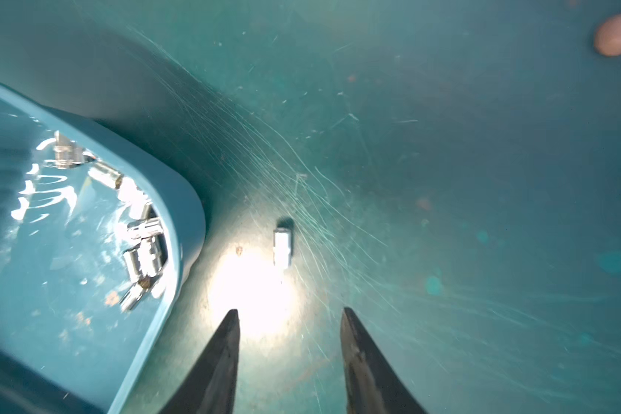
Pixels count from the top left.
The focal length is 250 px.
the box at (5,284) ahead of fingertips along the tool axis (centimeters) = 8.3
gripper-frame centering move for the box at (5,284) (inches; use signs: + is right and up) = [-8.8, -2.5]
